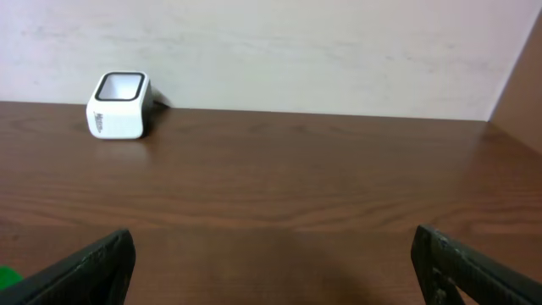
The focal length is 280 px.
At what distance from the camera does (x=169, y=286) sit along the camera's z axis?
253mm

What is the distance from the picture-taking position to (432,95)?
0.593 meters

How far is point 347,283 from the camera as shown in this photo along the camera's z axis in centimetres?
26.6

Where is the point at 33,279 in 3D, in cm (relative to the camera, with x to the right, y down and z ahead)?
(-5.6, 3.0, 6.5)

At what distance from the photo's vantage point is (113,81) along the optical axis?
485mm

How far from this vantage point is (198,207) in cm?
34.5

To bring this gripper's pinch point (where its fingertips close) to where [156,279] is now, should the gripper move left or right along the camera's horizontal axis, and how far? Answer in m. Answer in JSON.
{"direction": "left", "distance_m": 0.106}

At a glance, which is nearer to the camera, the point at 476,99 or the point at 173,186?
the point at 173,186

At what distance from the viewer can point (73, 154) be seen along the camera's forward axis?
0.427 meters

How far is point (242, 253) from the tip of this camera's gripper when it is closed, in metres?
0.209

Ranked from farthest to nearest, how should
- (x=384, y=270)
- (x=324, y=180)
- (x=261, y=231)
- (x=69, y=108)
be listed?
(x=69, y=108), (x=324, y=180), (x=261, y=231), (x=384, y=270)

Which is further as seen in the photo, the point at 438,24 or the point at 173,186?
the point at 438,24

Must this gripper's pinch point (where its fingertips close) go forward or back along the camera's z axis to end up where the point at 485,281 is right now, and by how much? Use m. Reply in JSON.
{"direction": "back", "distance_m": 0.034}

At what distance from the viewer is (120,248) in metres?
0.091

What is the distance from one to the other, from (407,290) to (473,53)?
0.520m

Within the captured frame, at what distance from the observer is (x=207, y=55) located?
1.780 ft

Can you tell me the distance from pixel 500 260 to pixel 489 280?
0.329 meters

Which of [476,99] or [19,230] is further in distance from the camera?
[476,99]

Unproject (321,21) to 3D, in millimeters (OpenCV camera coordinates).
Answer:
(99, -243, 513)

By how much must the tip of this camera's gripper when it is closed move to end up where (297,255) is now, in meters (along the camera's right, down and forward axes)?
(0.031, 0.075, 0.196)

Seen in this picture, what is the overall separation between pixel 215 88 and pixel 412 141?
1.340ft

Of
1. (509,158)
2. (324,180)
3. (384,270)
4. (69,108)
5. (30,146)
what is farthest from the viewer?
(69,108)

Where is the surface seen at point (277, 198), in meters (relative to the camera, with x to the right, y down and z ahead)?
(0.012, 0.063, 0.366)

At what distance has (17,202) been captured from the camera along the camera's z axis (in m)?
0.333

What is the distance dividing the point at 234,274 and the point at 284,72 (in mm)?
413

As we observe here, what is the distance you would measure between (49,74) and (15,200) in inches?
13.33

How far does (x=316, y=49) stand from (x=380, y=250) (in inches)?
15.40
